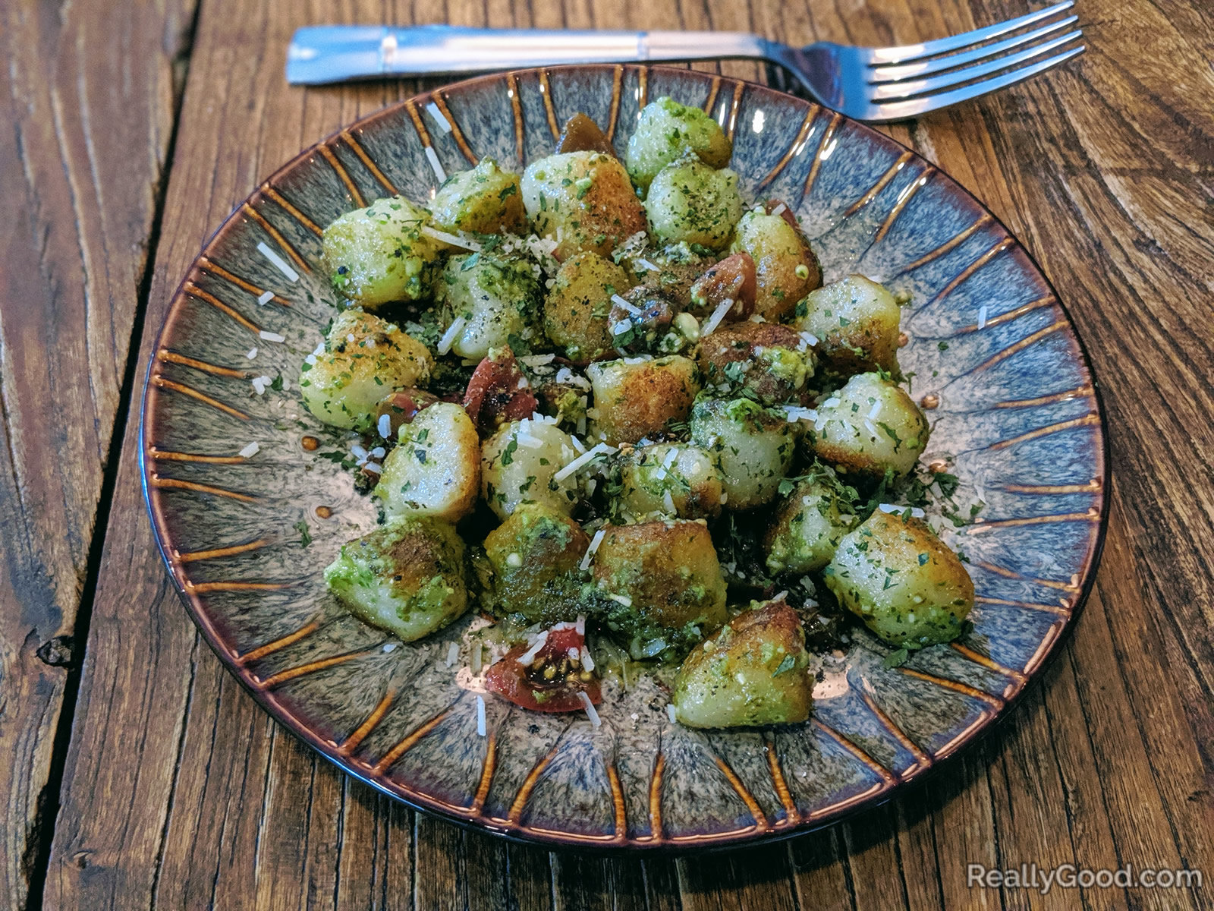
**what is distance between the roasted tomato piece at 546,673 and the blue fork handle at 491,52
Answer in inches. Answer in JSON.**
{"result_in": 7}

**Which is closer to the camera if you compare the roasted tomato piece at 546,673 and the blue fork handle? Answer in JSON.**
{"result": "roasted tomato piece"}

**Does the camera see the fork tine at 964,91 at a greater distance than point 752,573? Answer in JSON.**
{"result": true}

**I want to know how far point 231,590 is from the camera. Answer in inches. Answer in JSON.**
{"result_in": 9}

